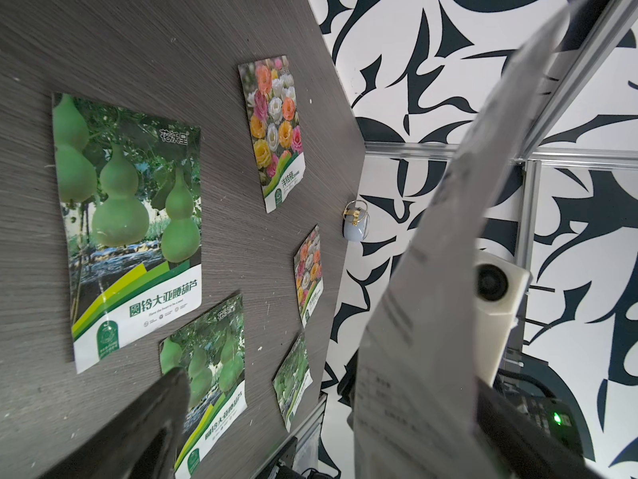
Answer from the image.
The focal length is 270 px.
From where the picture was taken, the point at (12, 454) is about 0.16 m away.
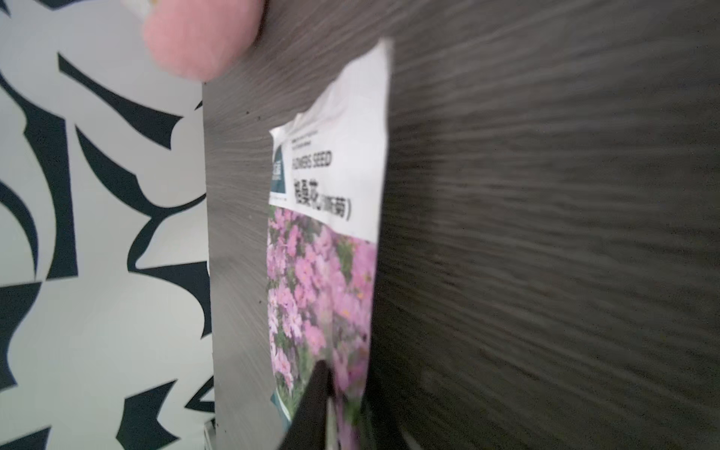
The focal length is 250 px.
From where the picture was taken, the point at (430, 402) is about 0.08 m away.
